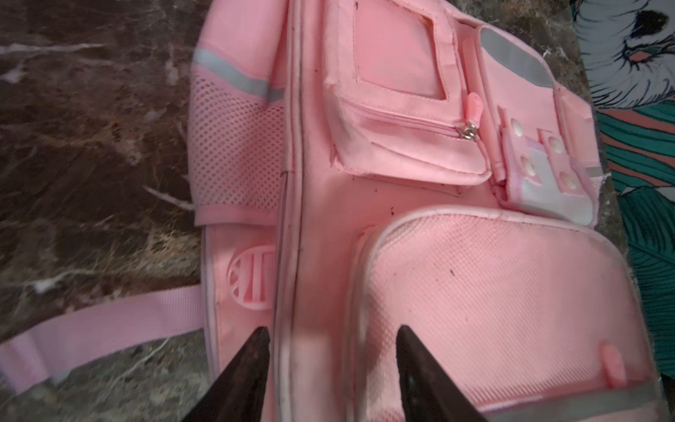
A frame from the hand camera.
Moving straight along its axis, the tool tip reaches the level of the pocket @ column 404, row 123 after seventy-six millimetres.
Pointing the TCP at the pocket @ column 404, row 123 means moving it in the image up.
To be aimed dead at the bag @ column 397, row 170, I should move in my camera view up.
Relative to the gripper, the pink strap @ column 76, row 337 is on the left.
